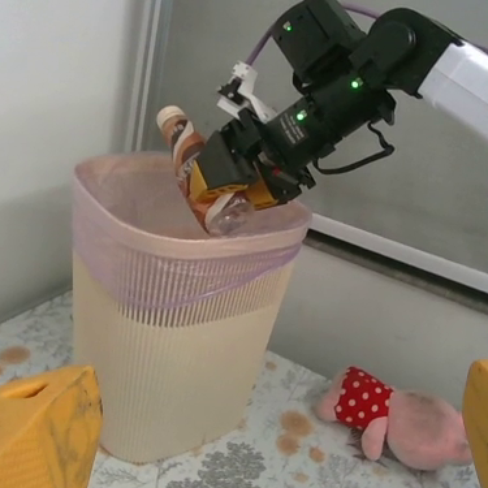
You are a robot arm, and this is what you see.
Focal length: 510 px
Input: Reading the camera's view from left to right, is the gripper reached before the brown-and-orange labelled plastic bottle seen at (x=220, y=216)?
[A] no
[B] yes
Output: A
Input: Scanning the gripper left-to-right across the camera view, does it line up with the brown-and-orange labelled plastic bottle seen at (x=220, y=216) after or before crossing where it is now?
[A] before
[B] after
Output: A
